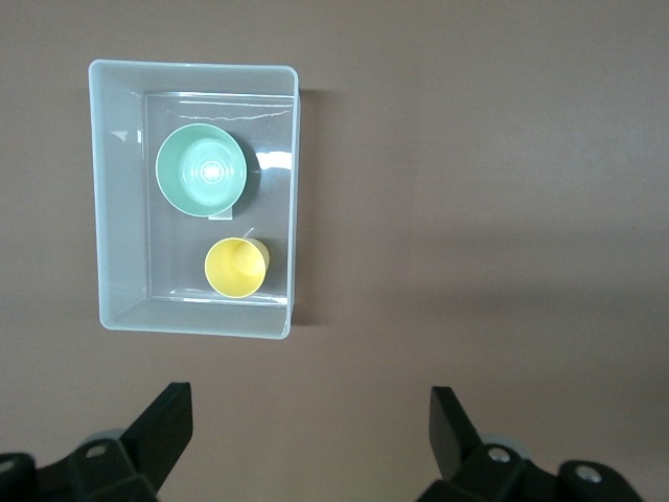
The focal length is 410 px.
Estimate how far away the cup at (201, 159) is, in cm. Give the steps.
True span ≈ 12.5 cm
Opposite edges: (201, 123), (201, 215)
Span in pixels = 215 - 123 = 92 px
Distance = focal length · true span / span in pixels = 410 · 12.5 / 92 = 55.7 cm
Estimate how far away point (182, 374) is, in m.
0.618
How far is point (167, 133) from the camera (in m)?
0.567
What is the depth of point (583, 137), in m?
0.549
